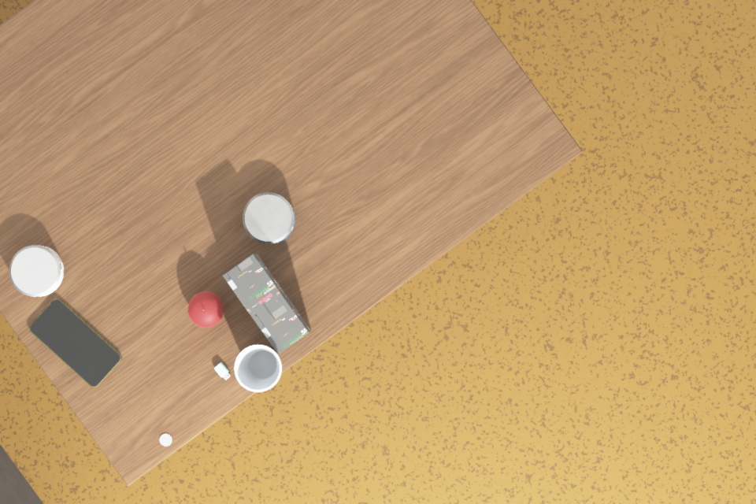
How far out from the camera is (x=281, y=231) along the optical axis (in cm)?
258.0

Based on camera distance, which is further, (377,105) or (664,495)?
(664,495)

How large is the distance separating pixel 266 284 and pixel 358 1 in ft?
1.646

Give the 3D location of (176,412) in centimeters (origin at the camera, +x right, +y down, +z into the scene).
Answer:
(-33.5, 26.6, 261.2)

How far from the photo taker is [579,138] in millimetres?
3234

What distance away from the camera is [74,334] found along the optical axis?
260.6cm

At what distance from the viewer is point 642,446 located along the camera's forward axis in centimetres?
322.6

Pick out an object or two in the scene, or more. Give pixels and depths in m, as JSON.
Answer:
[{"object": "cup", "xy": [257, 368], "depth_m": 2.609}, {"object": "phone", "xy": [75, 342], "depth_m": 2.606}]

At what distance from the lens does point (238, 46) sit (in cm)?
261.9

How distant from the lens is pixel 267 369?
2.609 meters

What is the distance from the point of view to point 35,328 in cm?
260.6

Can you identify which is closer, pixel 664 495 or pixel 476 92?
pixel 476 92

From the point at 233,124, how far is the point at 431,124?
329mm

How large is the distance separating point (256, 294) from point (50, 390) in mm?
881

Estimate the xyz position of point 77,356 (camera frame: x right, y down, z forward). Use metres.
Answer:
(-0.498, 0.173, 2.605)

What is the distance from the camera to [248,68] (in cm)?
261.9

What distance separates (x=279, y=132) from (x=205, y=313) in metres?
0.327
